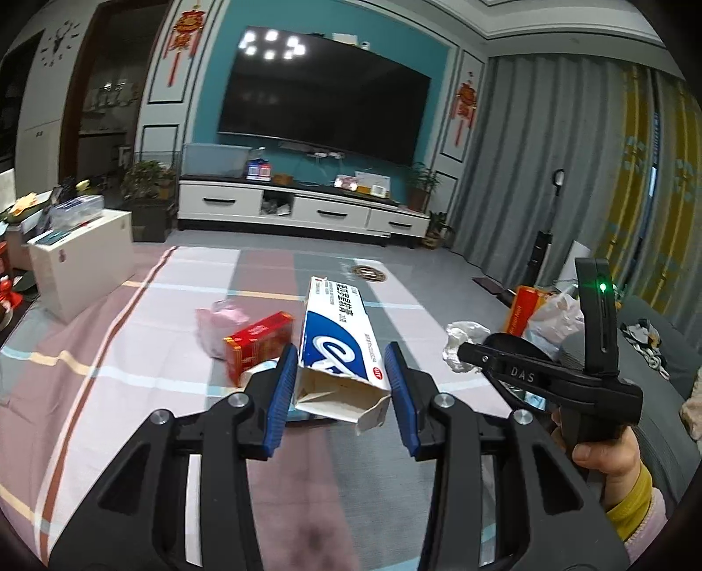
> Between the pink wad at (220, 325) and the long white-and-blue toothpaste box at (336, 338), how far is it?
Around 0.21m.
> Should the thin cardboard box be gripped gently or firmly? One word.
Gently
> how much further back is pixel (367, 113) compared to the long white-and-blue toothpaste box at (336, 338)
Around 1.80m.
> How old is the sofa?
The photo can't show how old the sofa is.
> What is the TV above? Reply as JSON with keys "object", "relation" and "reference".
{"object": "TV", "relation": "above", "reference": "long white cabinet with drawers"}
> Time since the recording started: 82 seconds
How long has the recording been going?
82 seconds
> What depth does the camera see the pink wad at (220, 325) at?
Around 0.28m.
